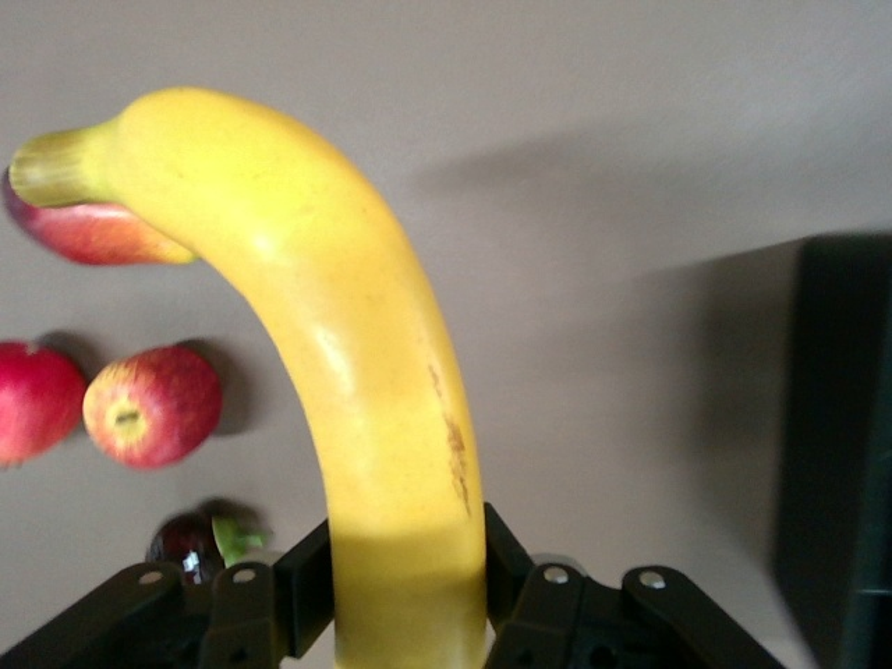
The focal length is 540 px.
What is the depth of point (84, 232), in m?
0.298
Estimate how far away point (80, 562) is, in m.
0.427
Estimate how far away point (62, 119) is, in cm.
33.8
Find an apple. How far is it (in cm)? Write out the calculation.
Pixel: (154, 403)
Edge pixels: (136, 354), (172, 463)
Span in the image = √((172 − 136)² + (463 − 354)²) = 115 px
Actual span ≈ 6.8 cm
Distance = focal length × actual span ÷ span in the image = 540 × 6.8 ÷ 115 = 31.9 cm
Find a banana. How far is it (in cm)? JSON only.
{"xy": [230, 177], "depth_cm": 10.7}
